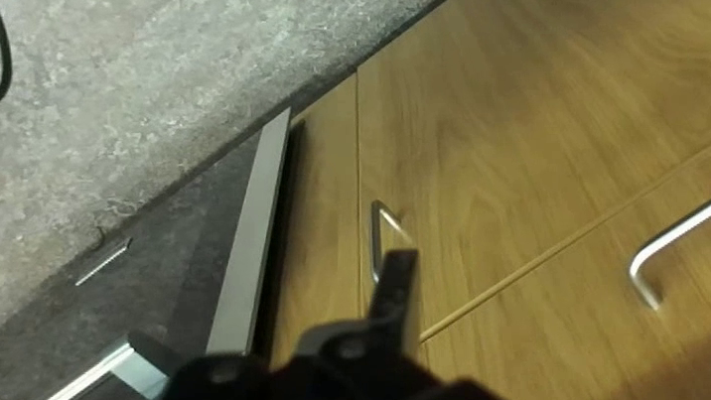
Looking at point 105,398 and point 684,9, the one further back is point 105,398.
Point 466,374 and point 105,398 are 326 mm apart.
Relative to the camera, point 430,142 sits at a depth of 619 mm.
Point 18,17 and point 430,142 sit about 692 mm from each other.
